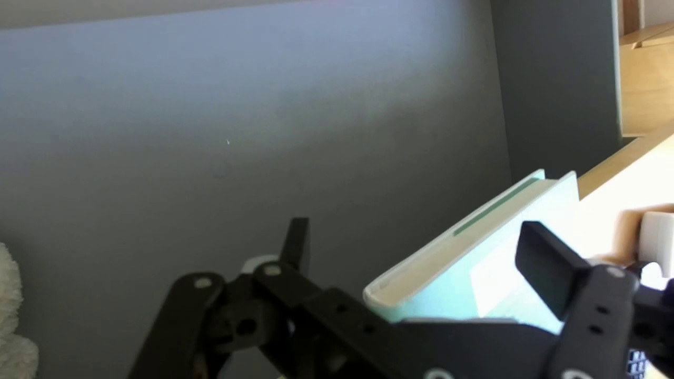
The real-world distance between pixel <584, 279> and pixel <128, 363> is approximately 37.0 centimeters.
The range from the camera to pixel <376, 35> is 46.0 centimeters.
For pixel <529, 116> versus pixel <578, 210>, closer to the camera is pixel <578, 210>.
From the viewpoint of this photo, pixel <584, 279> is 11.3 centimeters away.
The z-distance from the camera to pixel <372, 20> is 45.4 centimeters.
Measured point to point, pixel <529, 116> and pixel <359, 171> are 29.3 centimeters apart.
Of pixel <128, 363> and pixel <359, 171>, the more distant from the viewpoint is pixel <359, 171>.
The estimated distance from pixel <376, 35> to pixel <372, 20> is 1.7 centimeters.
